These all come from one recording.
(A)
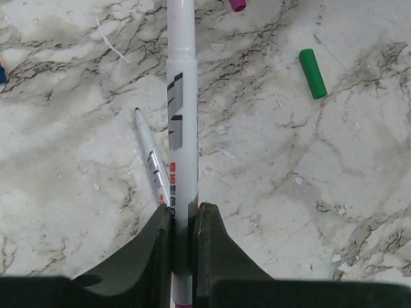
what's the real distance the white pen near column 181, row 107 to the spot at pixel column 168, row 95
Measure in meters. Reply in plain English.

Just about 0.006 metres.

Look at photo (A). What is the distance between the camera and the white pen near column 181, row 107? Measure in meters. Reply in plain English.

Maybe 0.113 metres.

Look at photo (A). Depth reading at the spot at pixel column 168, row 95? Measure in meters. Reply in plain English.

It's roughly 0.115 metres from the lens.

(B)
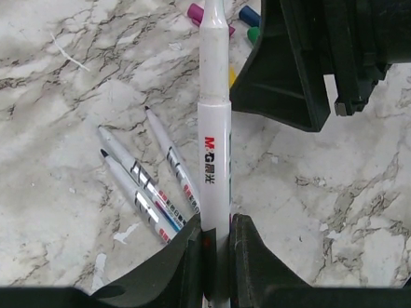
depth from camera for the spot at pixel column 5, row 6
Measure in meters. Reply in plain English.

0.279 metres.

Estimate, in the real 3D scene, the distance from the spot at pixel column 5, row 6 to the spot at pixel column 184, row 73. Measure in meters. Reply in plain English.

approx 0.134 metres

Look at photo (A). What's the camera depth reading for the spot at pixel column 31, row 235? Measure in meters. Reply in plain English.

It's 0.211 metres away.

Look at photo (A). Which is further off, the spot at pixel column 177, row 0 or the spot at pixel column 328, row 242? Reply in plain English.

the spot at pixel column 328, row 242

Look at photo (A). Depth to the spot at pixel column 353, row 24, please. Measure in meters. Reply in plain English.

0.343 metres or so.

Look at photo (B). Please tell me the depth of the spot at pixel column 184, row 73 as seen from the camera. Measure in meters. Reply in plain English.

0.300 metres, roughly.

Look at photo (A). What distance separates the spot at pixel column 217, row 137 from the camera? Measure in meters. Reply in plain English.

I'd estimate 0.267 metres.

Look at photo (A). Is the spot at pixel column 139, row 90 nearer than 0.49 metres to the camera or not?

Yes

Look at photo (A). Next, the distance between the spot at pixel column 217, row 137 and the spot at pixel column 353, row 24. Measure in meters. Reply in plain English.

Estimated: 0.187 metres.

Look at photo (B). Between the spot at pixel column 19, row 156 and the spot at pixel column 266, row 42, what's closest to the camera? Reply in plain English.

The spot at pixel column 266, row 42 is closest.

